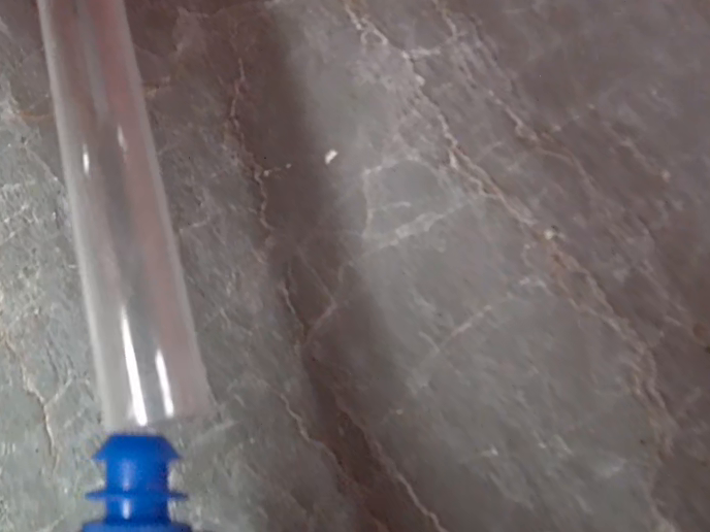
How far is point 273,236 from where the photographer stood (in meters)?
0.176

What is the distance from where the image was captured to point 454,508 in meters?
0.171

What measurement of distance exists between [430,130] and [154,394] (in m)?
0.116

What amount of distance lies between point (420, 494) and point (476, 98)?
94mm

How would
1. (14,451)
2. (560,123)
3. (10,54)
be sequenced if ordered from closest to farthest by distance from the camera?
(14,451) < (10,54) < (560,123)

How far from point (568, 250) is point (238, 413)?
0.089 meters

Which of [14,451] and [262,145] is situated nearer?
[14,451]

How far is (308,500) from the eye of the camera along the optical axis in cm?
16.3

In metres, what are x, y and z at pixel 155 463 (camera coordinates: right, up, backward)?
(-0.026, -0.025, -0.092)

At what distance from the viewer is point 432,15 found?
203mm

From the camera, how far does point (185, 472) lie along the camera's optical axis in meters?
0.157

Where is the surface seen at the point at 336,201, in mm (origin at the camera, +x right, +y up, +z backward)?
(-6, 16, -182)

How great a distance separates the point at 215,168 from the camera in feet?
0.578

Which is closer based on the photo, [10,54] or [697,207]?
[10,54]

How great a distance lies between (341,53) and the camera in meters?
0.193

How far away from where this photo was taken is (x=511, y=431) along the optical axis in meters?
0.179

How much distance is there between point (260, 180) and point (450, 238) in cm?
4.8

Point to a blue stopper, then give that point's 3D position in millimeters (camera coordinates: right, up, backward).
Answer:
(129, 463), at (-30, -25, -91)
